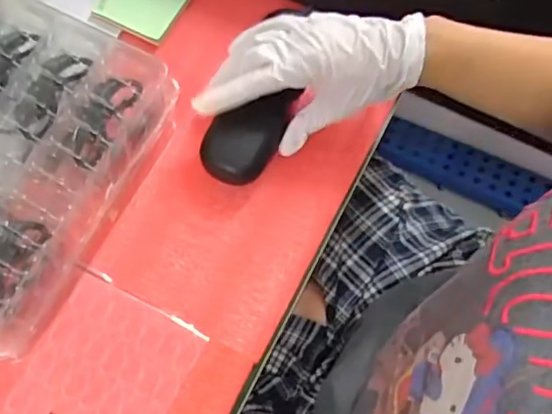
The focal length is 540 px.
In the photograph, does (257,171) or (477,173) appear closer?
(257,171)

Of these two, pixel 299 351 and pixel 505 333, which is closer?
pixel 505 333

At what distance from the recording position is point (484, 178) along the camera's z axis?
1.395 meters

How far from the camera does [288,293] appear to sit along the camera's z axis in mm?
453

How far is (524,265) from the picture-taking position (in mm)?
293

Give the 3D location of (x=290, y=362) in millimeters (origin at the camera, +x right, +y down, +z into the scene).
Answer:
(16, 194, 659)

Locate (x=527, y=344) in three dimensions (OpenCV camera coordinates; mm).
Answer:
(112, 65, 265)

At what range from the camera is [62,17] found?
0.428 metres

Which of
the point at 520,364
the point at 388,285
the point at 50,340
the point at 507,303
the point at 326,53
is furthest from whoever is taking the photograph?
the point at 388,285

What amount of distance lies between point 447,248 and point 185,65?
0.345 metres

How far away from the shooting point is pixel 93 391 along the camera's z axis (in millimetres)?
389

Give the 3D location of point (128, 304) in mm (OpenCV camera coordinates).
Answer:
(-123, 81, 424)

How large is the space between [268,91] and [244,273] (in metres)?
0.149

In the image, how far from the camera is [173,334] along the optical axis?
0.423 m

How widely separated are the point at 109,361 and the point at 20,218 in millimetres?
133

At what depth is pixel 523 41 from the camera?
18.72 inches

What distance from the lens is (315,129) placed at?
0.479 meters

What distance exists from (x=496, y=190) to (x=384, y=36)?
3.344ft

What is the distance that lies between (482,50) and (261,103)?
170mm

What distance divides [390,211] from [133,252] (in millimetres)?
343

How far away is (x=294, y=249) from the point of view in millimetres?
472

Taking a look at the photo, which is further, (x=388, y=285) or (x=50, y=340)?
(x=388, y=285)

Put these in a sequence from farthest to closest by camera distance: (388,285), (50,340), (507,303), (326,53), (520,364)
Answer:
(388,285) → (326,53) → (50,340) → (507,303) → (520,364)
